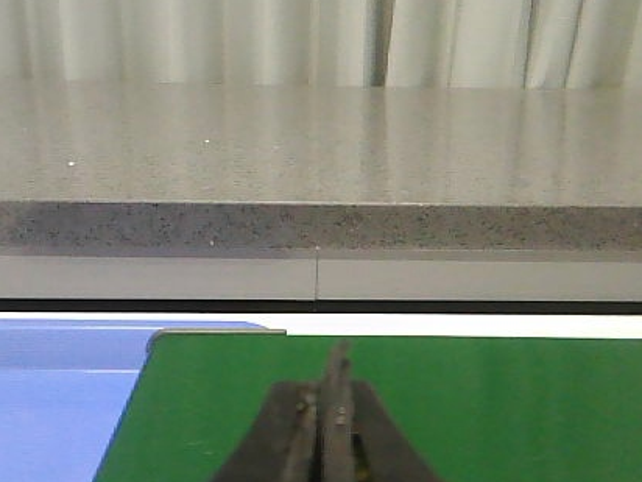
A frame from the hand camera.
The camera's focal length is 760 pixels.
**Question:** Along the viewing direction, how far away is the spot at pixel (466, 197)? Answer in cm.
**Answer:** 60.9 centimetres

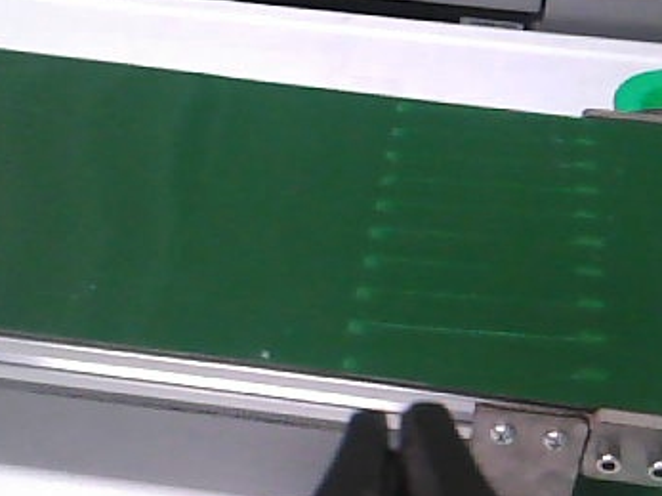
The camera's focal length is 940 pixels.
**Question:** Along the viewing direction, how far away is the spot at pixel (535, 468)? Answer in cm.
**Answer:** 28.3 centimetres

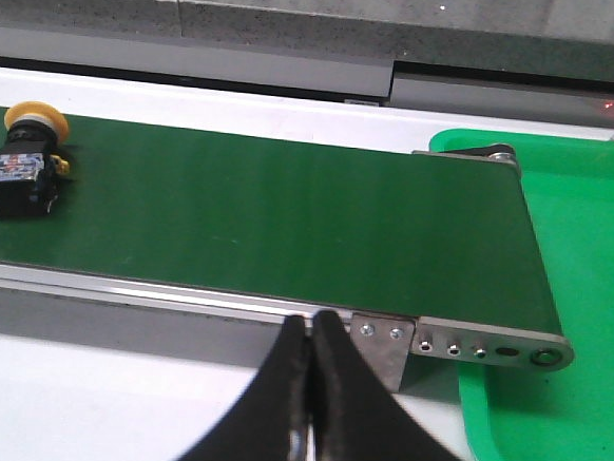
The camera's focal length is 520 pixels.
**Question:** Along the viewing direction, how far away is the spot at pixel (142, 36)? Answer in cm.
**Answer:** 53.5 centimetres

